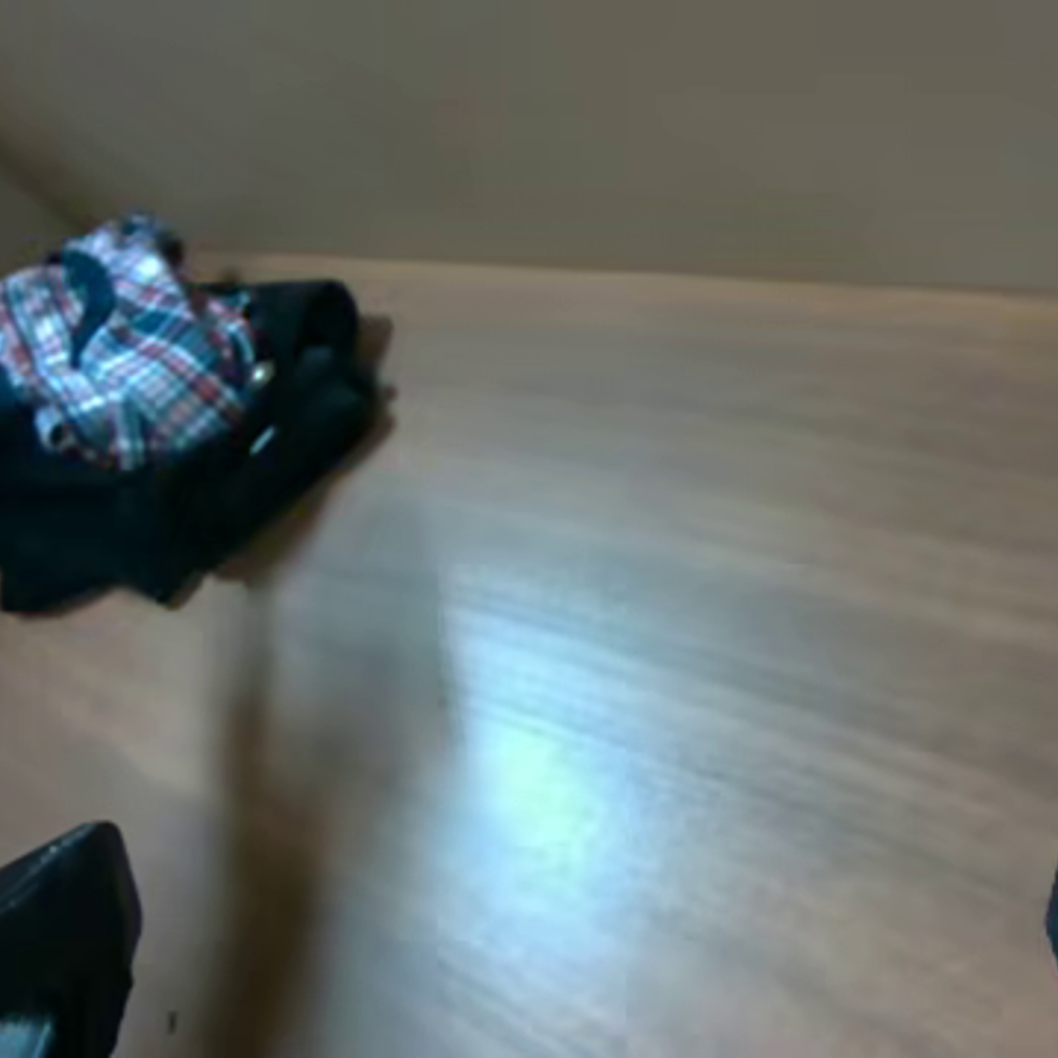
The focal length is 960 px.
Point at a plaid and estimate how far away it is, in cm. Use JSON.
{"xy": [139, 395], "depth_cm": 53.7}
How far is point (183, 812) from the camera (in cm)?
50.4
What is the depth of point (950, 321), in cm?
47.0
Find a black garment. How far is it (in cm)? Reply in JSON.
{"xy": [80, 530], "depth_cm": 59.6}
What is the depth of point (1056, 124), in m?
0.379
